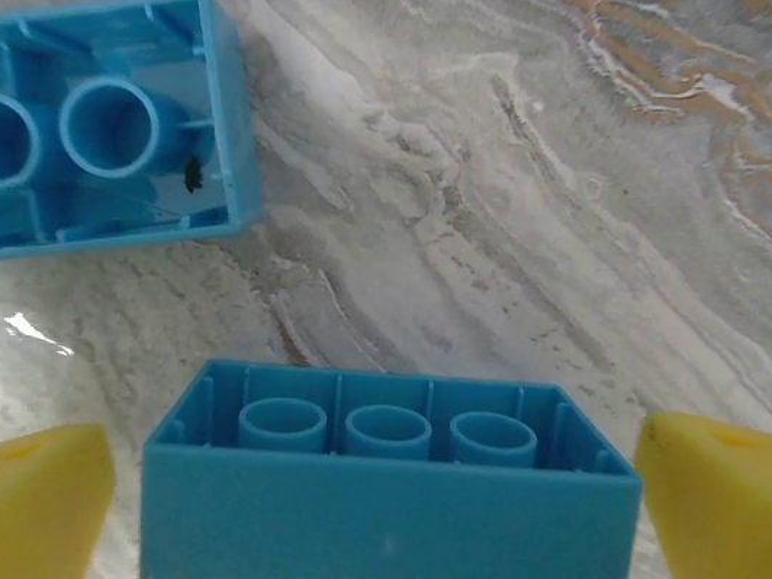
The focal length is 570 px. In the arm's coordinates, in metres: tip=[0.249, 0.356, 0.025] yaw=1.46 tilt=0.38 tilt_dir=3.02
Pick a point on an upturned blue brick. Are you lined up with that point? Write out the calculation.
Upturned blue brick: pixel (389, 523)
Going straight down, the gripper lands at: (374, 445)
Gap right in the picture ≈ 0.001 m
Gap up in the picture ≈ 0.000 m
Picture right, in the arm's axes = (cos(yaw), sin(yaw)) = (cos(1.46), sin(1.46)) = (0.111, 0.994)
Picture up, in the arm's axes = (-sin(yaw), cos(yaw)) = (-0.994, 0.111)
Move = gap right · picture right + gap up · picture up = 0.001 · (0.111, 0.994) + 0.000 · (-0.994, 0.111) = (0.000, 0.001) m
New position = tip + move = (0.249, 0.356) + (0.000, 0.001) = (0.249, 0.357) m
Length of the move = √(0.000² + 0.001²) = 0.001 m
Lined up (within 0.02 m)? 0.001 < 0.02, so yes
